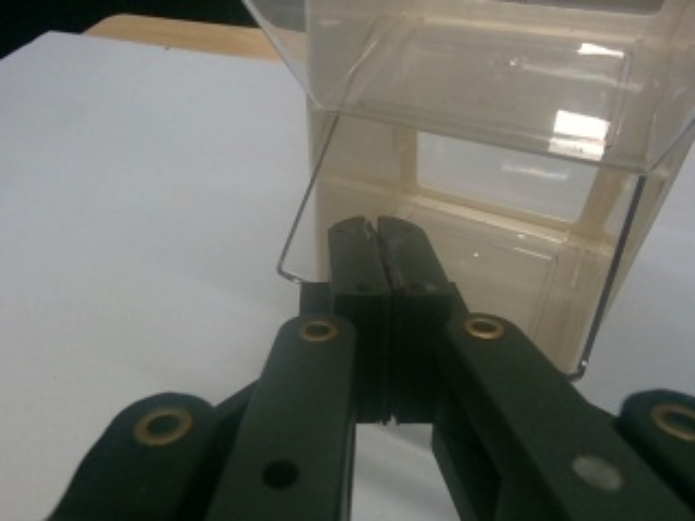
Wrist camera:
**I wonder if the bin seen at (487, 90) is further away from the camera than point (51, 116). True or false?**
false

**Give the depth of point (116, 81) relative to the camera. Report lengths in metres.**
approximately 0.498 metres

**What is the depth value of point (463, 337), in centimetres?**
approximately 7.4 centimetres

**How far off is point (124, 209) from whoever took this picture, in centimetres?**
approximately 36.6 centimetres

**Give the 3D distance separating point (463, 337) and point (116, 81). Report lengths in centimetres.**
approximately 54.1 centimetres

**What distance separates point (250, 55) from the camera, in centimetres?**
approximately 53.4 centimetres

